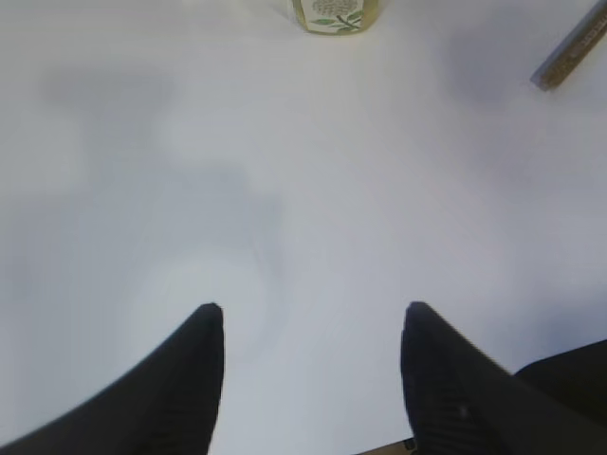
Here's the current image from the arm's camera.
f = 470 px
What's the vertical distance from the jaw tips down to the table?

The drop is 8.8 inches.

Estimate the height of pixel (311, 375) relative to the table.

Its height is 0.0 inches.

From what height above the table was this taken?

The camera is at 13.6 inches.

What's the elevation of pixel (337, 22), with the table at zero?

Its height is 0.9 inches.

